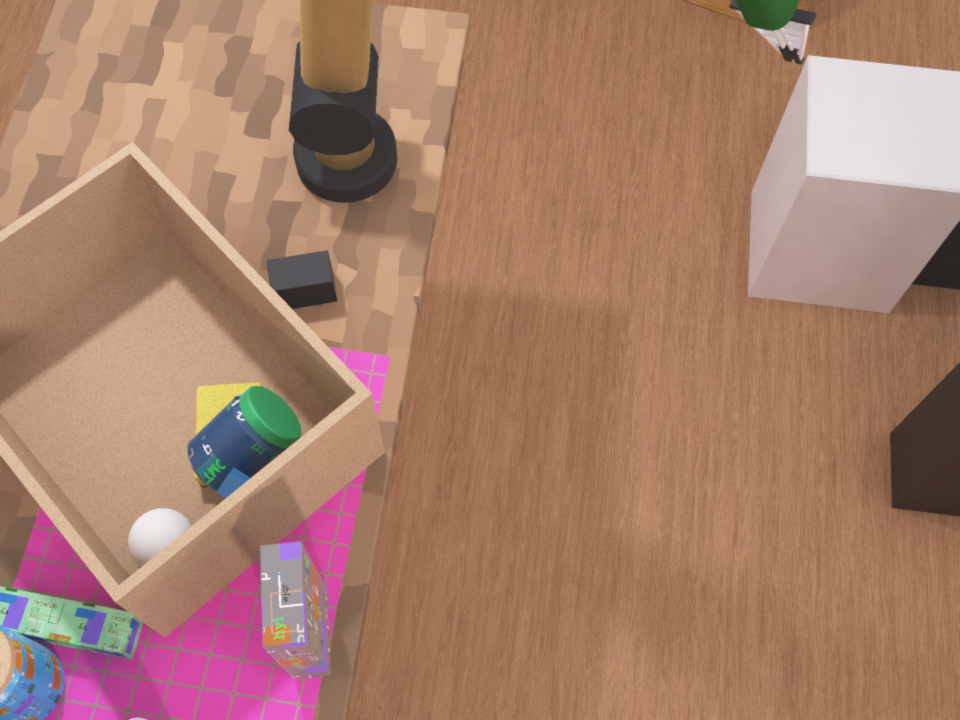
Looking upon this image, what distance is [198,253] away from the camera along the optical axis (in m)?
1.257

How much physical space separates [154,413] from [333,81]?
0.420 metres

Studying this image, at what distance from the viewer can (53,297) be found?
1258 mm

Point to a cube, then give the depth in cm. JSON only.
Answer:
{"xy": [232, 482], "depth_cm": 107.3}

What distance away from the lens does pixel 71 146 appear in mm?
1387

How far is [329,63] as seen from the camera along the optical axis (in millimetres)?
1153

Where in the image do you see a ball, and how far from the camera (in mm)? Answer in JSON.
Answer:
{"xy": [155, 533], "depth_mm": 1108}

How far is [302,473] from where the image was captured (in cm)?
108.3

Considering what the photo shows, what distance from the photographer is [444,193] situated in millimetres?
2371

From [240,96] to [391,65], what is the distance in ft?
0.658

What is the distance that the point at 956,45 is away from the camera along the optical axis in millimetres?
2544

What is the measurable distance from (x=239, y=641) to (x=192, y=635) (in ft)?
0.163

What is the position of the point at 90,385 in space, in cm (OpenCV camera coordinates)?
(-44.4, 2.9, 124.7)

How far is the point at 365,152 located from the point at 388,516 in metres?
0.928

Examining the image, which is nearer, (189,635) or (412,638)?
(189,635)

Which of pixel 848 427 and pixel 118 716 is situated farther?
pixel 848 427

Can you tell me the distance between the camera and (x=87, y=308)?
1288 millimetres

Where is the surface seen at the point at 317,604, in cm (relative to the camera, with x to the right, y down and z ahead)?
(-15.7, 23.7, 106.1)
